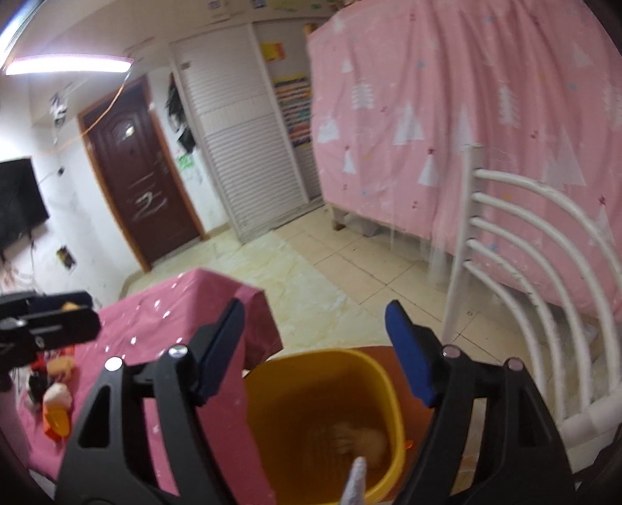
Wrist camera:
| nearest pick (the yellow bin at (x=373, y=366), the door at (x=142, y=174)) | the yellow bin |
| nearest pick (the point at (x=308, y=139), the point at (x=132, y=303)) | the point at (x=132, y=303) |
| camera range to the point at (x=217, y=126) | 5.5 ft |
